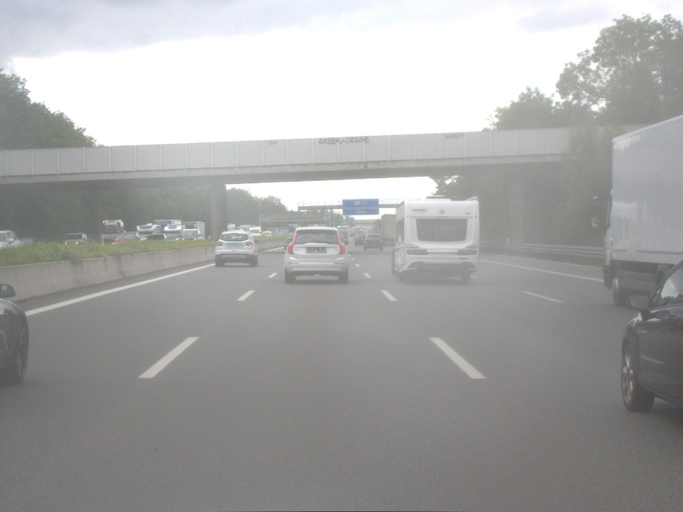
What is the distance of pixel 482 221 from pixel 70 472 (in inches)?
1347

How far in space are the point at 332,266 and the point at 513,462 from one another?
3291cm

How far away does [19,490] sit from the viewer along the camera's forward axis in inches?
339

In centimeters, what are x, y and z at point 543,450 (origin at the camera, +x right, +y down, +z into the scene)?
(139, 133, 1007)

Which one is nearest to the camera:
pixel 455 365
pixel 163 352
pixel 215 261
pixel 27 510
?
pixel 27 510

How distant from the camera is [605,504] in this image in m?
8.08

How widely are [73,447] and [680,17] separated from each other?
15.0 m

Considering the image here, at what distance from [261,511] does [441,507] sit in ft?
3.28

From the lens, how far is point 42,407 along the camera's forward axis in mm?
12555

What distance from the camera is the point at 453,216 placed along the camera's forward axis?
42.8 m

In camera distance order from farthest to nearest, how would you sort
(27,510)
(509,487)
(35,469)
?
(35,469), (509,487), (27,510)

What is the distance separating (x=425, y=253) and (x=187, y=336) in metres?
22.0

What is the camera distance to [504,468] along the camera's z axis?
934cm

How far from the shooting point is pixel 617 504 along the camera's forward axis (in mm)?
8248

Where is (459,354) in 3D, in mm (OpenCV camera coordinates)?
(1459, 1213, 18169)

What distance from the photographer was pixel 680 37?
22.6 meters

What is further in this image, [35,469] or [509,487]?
[35,469]

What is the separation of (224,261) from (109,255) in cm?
2573

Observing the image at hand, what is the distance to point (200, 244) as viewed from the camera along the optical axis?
74.1m

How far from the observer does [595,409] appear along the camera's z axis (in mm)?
12485

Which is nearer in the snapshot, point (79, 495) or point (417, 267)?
point (79, 495)

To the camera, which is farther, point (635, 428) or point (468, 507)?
point (635, 428)

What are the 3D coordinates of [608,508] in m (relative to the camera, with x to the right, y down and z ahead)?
(1.47, 1.38, 8.07)
